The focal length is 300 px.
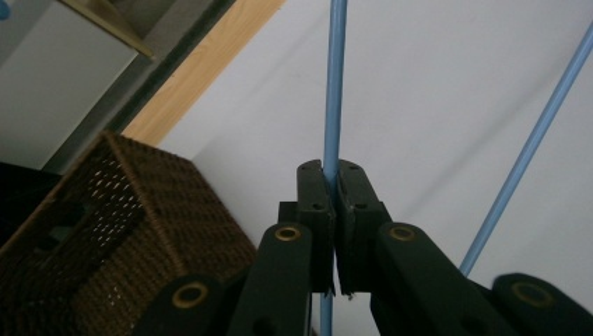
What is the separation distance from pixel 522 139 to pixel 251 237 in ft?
0.91

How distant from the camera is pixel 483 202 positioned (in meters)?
0.26

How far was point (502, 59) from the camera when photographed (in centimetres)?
27.9

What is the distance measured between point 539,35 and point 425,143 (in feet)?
0.45

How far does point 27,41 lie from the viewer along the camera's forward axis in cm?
97.2

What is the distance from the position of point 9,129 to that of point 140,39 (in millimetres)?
614

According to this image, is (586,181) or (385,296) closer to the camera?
(385,296)

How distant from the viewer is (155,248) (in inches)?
14.90

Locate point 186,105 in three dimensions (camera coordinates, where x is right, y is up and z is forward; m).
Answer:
(-0.158, 0.089, 0.434)

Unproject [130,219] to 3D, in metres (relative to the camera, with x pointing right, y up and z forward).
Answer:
(-0.212, -0.065, 0.386)

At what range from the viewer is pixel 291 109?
1.157ft

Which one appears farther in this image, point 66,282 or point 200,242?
point 66,282

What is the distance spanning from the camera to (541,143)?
255 millimetres

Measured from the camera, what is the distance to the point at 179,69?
0.46 meters

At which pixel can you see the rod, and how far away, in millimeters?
(334, 83), 86 millimeters

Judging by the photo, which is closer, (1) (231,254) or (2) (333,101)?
(2) (333,101)

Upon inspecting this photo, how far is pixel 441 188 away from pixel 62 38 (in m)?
1.29

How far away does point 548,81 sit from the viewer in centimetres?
26.1
